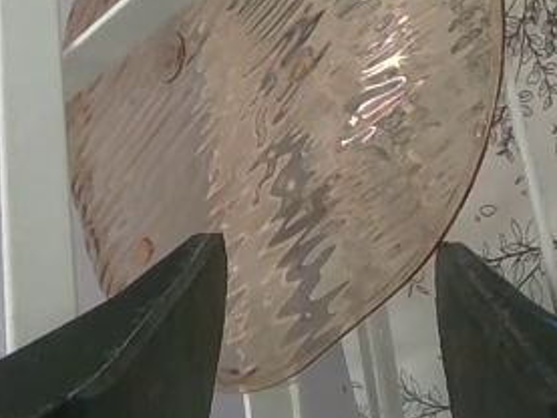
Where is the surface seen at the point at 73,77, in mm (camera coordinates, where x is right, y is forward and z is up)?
(-51, 198, 33)

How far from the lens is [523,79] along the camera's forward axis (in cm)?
18.7

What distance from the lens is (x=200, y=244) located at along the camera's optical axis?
140mm

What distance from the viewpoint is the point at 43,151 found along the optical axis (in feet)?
0.56

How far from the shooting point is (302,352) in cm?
16.2

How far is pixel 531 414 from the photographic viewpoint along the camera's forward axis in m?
0.08

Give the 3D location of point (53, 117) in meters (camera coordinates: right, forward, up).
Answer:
(-0.049, 0.175, 0.020)

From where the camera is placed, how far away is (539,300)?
0.603 ft

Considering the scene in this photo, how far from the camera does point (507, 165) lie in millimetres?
191

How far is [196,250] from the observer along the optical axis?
13.7 centimetres

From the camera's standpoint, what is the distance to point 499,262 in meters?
0.19
